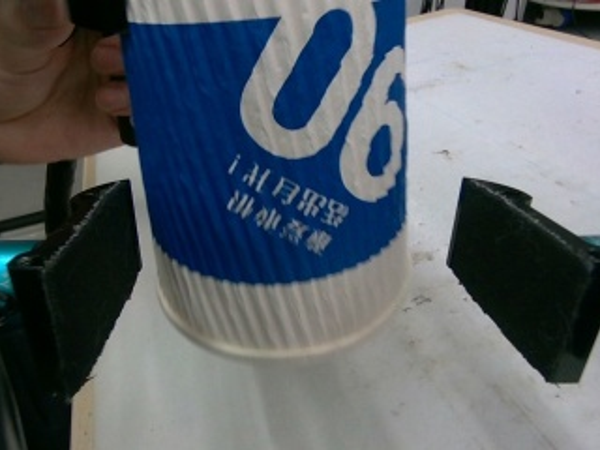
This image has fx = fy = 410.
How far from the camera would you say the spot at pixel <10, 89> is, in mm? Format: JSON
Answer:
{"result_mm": 167}
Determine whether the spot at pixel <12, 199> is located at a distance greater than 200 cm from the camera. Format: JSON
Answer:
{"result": false}
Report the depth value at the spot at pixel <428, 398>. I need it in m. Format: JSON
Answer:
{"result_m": 0.170}
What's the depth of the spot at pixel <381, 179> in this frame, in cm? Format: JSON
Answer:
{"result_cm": 9.4}
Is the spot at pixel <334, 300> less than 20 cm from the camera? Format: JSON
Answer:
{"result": true}
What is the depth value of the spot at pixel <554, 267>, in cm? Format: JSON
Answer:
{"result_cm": 8.0}
